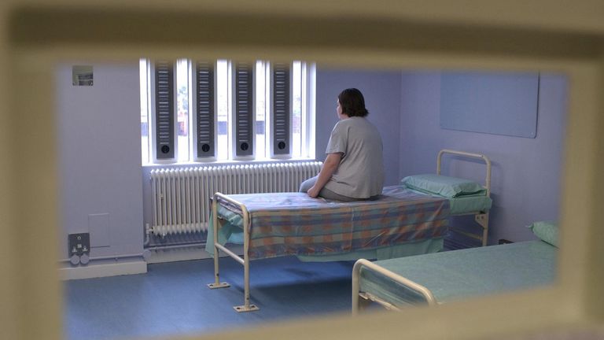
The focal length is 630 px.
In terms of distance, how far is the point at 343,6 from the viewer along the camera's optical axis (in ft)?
1.15

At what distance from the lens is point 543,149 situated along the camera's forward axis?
4316 mm

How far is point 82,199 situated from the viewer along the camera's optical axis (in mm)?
4531

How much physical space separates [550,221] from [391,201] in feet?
3.28

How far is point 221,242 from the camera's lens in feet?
14.2

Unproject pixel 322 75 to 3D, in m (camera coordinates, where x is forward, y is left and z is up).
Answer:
(5.34, -0.18, 0.81)

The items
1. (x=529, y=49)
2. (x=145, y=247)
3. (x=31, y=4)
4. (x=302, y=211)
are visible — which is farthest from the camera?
(x=145, y=247)

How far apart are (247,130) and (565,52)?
479cm

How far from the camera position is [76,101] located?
14.4 ft

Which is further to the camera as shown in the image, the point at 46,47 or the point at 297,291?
the point at 297,291

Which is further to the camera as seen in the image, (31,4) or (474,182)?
(474,182)

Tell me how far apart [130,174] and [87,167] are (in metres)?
0.30

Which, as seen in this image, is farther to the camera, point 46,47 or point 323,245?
point 323,245

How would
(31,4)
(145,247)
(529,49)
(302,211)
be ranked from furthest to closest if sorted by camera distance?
1. (145,247)
2. (302,211)
3. (529,49)
4. (31,4)

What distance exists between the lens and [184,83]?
4.93 m

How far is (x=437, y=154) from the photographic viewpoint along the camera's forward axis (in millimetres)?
5305

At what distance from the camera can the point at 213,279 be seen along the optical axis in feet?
15.0

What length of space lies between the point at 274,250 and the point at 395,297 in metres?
1.21

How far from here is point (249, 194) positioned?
174 inches

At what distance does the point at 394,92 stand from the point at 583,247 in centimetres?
528

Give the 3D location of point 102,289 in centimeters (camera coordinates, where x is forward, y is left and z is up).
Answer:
(430, 137, -82)

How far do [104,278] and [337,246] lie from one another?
1800 millimetres

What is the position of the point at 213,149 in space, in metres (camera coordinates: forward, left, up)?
(5.11, 0.72, 0.16)
